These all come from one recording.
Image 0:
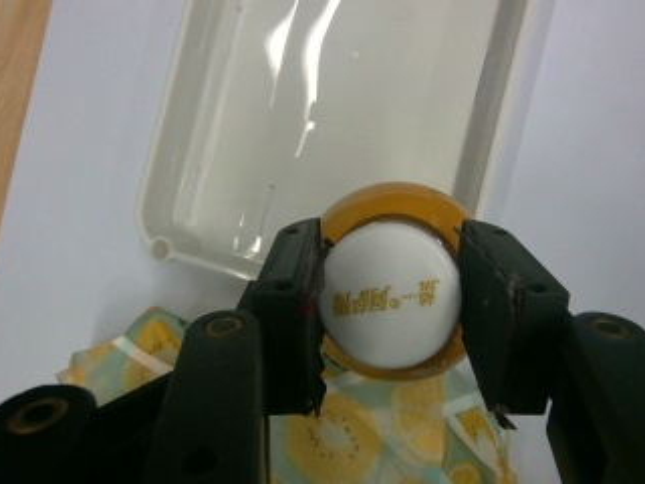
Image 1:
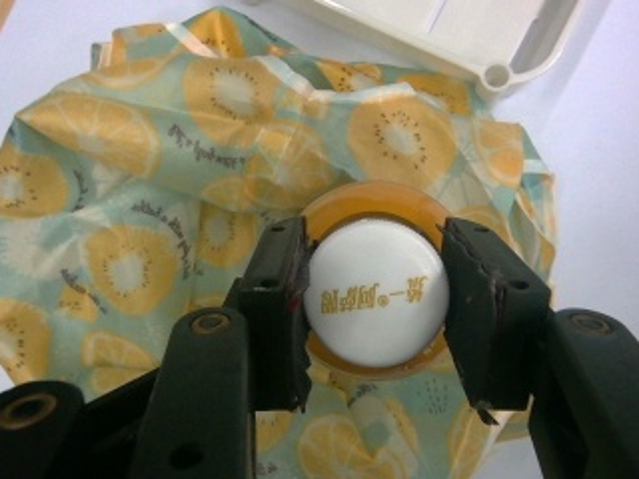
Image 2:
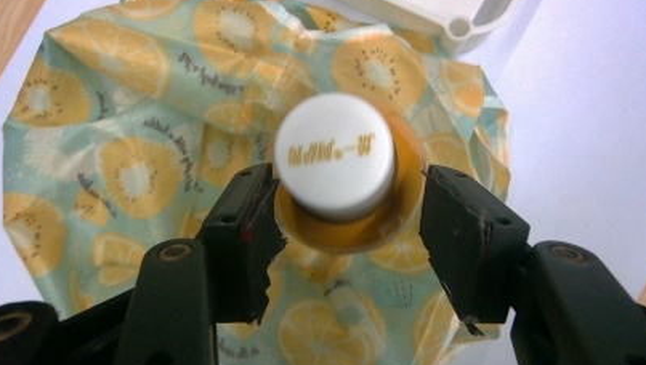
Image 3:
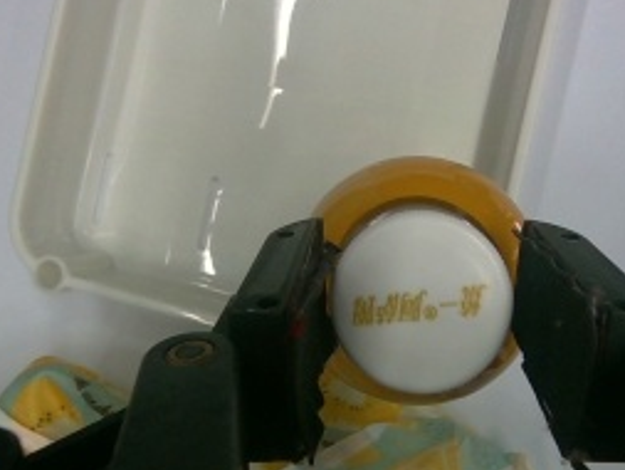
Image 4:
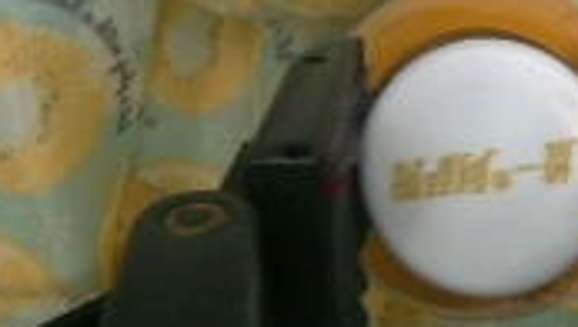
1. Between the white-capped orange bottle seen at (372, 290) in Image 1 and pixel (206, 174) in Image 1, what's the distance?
Approx. 13.3 cm
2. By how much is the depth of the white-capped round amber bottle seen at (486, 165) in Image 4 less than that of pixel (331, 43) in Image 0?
20.1 cm
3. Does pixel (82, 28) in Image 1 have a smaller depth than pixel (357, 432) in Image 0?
No
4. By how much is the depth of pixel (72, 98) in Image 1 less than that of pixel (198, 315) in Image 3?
5.0 cm
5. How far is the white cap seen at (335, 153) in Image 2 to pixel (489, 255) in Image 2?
Approx. 4.4 cm
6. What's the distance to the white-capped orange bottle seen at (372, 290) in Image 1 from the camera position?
Approx. 9.5 cm
